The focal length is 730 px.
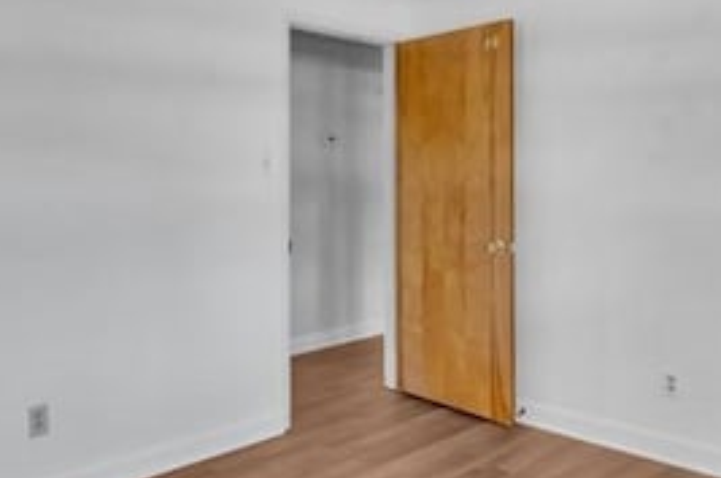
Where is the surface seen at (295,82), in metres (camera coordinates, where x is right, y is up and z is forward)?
(-0.50, 1.23, 5.56)

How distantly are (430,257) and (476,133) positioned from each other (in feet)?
2.64

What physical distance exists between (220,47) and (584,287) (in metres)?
2.20

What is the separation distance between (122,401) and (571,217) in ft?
7.67

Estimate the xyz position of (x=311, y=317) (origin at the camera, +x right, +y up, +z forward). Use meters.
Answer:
(-0.38, -0.59, 5.77)

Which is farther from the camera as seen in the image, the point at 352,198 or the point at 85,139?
the point at 352,198

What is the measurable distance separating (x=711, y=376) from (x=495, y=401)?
1123 mm

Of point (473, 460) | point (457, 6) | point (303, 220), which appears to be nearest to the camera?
point (473, 460)

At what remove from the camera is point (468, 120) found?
402cm

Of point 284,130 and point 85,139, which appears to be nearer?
point 85,139

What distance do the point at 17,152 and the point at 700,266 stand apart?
2963 millimetres

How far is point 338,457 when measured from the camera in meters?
3.57

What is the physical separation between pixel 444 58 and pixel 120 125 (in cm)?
189

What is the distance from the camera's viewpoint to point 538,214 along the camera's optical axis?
155 inches

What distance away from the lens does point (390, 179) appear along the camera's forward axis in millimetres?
4556

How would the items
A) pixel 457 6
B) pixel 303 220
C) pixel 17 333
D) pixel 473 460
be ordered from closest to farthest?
pixel 17 333 → pixel 473 460 → pixel 457 6 → pixel 303 220

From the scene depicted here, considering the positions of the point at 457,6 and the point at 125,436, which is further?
the point at 457,6

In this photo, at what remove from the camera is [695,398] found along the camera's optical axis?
336 centimetres

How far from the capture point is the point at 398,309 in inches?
180

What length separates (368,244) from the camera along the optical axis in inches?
241

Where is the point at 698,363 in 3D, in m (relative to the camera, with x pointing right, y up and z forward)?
(1.52, -0.55, 3.34)

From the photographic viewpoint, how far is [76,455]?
3165 mm

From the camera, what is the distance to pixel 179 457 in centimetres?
349
